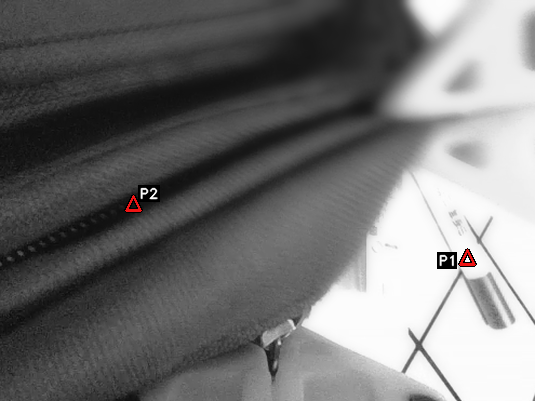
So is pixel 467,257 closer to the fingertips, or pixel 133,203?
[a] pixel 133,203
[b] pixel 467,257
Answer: a
